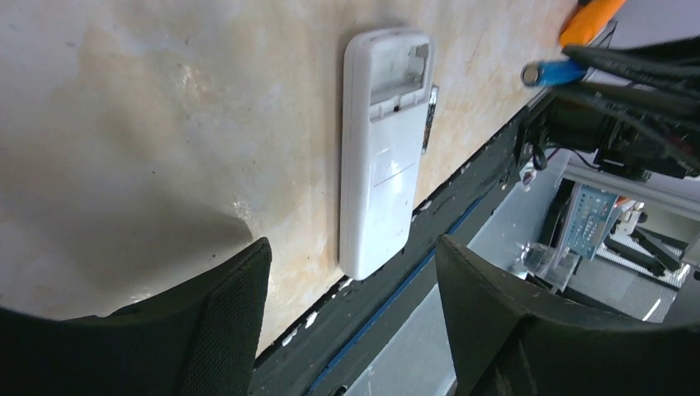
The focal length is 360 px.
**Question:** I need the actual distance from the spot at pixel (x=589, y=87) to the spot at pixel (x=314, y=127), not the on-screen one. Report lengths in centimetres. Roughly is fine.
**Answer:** 12cm

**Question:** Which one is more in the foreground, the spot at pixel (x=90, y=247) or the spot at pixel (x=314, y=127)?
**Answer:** The spot at pixel (x=90, y=247)

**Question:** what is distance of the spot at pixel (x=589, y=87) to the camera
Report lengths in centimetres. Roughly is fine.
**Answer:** 16cm

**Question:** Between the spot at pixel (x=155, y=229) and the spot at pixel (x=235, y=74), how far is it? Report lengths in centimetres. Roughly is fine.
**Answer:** 6cm

